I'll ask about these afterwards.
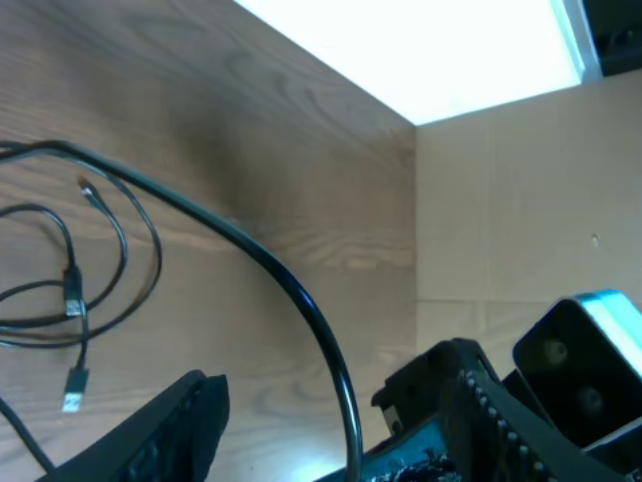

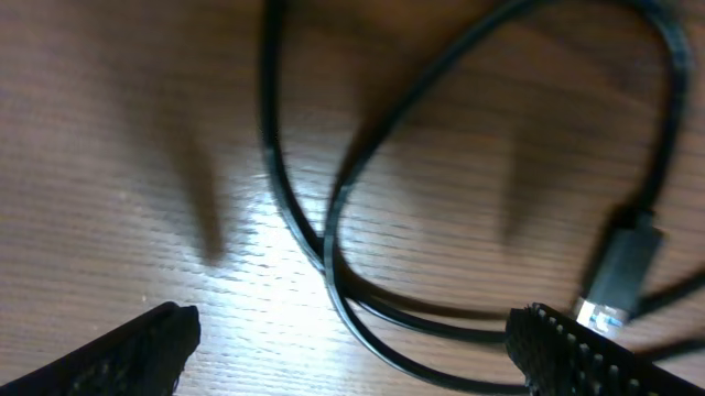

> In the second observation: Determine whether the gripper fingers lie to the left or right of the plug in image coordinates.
Left.
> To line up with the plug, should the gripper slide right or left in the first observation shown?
Left.
